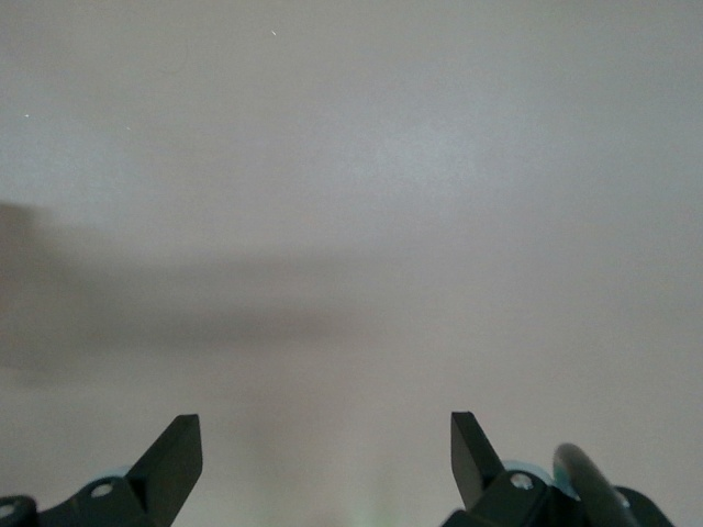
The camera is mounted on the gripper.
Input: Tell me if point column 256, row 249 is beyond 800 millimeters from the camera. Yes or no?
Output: no
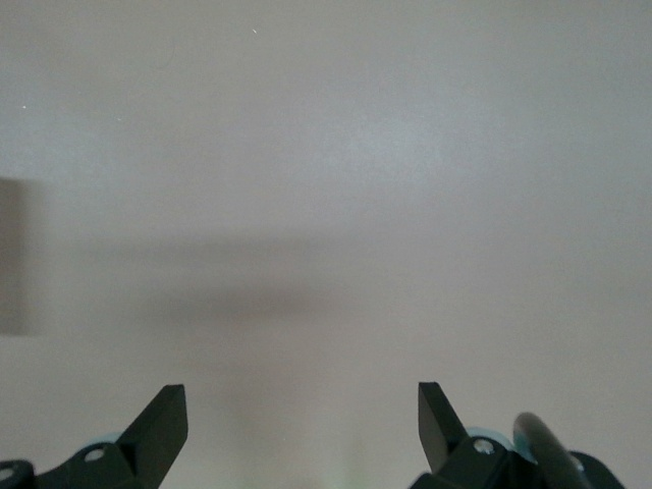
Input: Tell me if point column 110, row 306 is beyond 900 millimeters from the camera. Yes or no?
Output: no
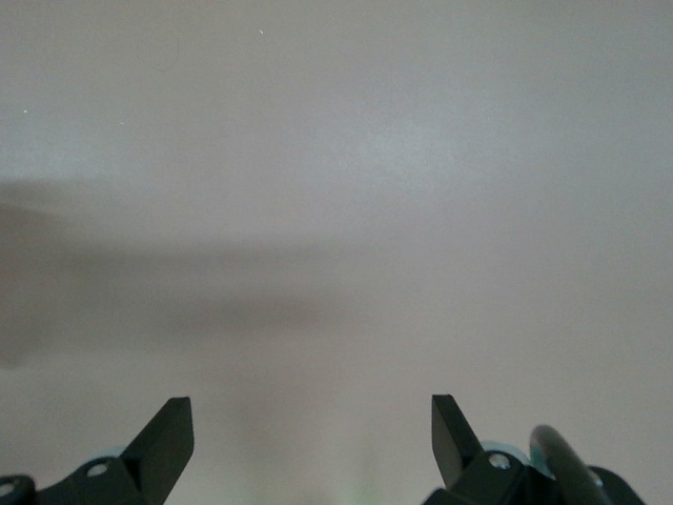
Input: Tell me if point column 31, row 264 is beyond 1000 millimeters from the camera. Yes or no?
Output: no
